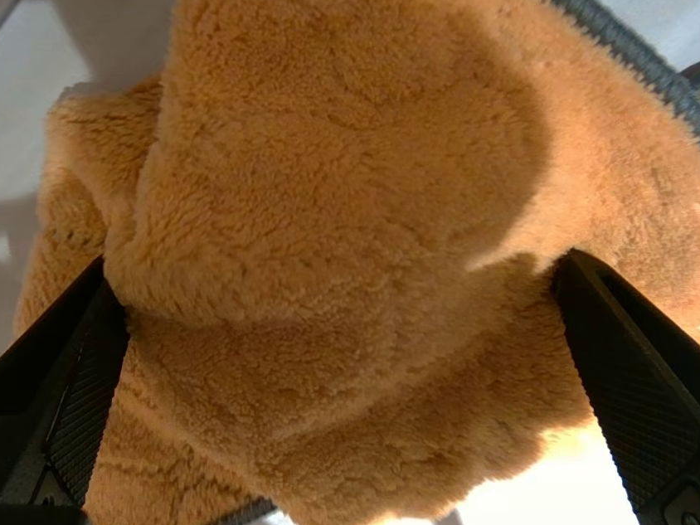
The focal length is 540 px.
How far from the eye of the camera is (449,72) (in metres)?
0.11

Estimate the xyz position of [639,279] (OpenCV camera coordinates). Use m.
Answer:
(0.067, 0.004, 0.132)

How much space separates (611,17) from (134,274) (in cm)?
11.2

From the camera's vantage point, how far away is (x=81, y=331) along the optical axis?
8.4cm

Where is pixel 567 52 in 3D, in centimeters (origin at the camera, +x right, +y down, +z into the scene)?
(4.6, -4.4, 12.0)

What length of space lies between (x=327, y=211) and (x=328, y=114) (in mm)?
18

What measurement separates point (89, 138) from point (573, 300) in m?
0.11

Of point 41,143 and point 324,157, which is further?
point 41,143

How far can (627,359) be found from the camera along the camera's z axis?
9.3cm

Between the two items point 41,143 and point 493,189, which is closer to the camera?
point 493,189

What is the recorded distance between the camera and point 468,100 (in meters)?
0.11

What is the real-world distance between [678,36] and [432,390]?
0.09m

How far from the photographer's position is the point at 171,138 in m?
0.10

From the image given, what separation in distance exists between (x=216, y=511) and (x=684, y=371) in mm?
114

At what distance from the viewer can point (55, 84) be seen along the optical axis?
4.93 inches

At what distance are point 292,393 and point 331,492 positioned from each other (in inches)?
1.13

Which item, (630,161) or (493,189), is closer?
(493,189)

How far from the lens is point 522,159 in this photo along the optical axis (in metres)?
0.11

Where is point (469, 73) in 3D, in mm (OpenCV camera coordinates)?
(22, -36, 106)

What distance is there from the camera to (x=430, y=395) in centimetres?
12.4

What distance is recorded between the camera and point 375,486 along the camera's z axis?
0.12 metres
